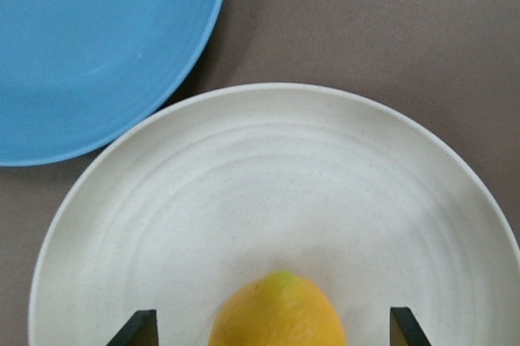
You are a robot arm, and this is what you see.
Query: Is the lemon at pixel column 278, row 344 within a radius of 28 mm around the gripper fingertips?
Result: yes
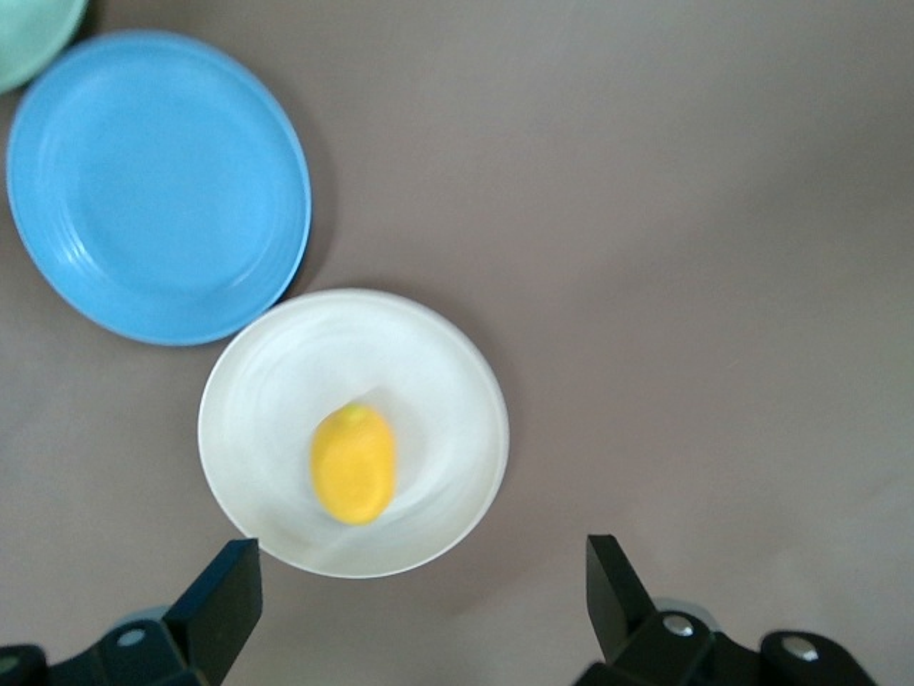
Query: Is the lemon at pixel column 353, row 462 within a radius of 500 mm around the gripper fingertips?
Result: yes
